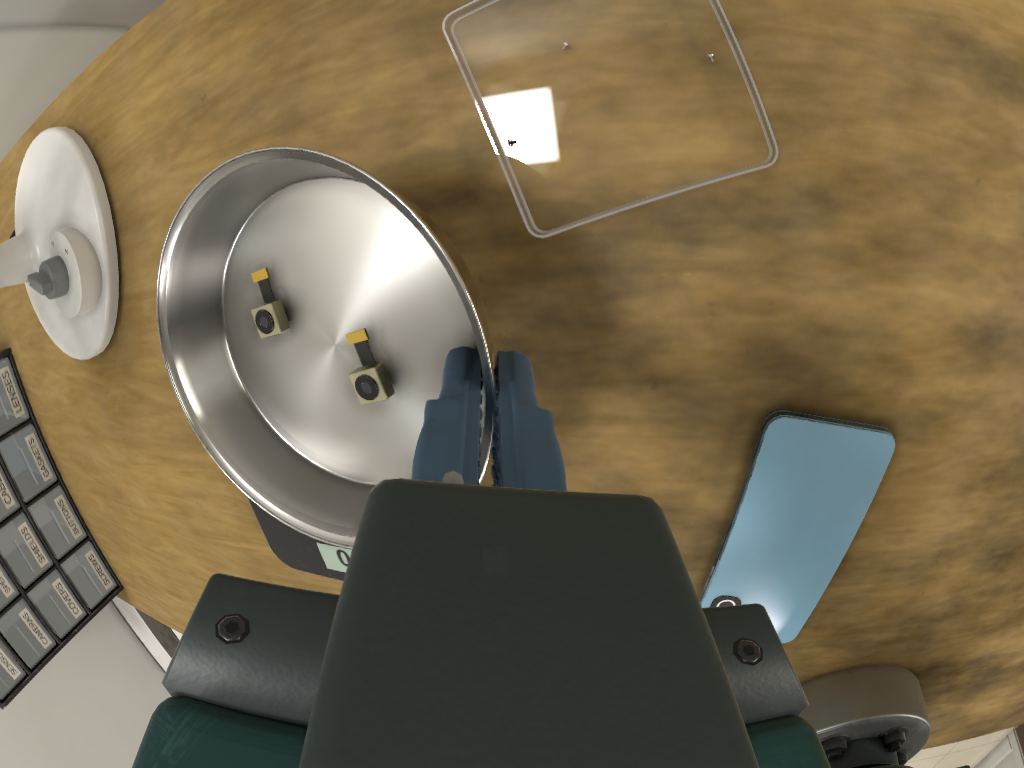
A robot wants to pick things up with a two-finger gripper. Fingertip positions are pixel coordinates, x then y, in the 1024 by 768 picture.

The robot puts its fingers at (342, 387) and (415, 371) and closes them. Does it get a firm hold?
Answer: Yes

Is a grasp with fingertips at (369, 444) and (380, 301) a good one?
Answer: Yes

